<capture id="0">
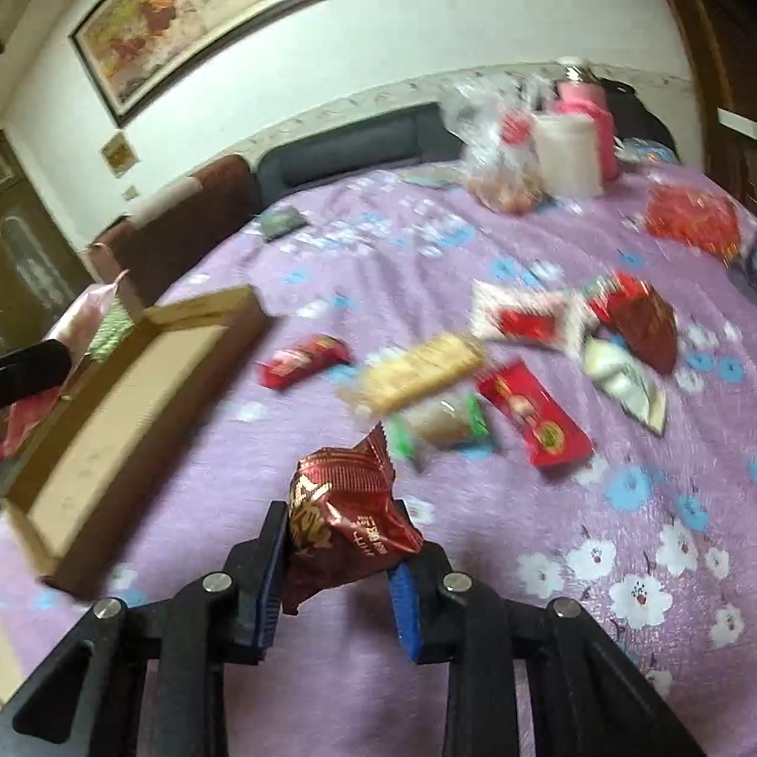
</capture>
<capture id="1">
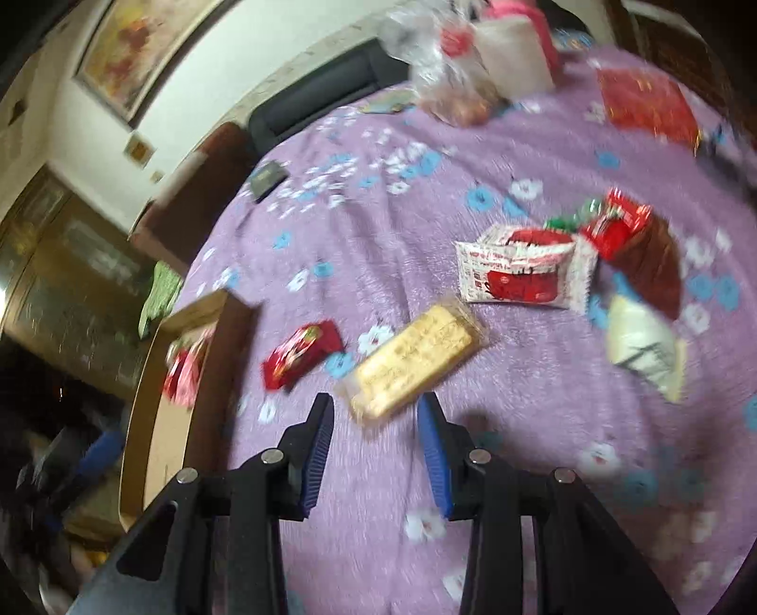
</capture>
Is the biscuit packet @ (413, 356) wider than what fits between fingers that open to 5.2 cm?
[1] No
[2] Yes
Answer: 1
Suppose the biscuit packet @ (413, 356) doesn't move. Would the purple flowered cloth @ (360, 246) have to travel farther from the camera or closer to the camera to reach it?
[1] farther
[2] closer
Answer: 2
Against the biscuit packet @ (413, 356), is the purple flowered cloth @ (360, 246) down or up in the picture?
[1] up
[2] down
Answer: 1
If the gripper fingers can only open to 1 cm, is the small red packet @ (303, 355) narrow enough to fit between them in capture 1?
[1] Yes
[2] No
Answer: 2
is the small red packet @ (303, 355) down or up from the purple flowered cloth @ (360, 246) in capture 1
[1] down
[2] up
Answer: 1
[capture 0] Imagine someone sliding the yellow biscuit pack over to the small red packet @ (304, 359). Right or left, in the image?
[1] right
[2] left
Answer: 2
